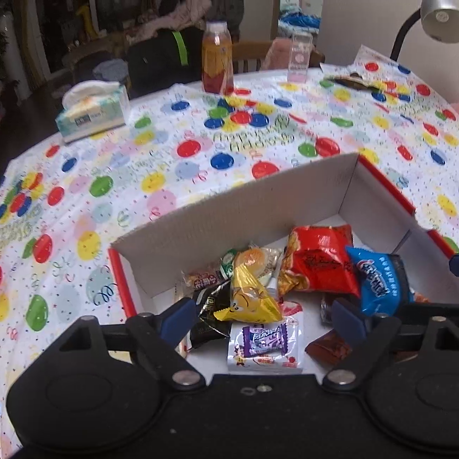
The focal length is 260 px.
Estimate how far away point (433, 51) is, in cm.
59.0
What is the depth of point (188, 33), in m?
1.398
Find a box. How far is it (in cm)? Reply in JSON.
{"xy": [336, 190], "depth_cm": 31.3}
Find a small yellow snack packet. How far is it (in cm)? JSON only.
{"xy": [251, 303], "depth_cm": 22.3}
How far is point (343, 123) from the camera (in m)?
0.499
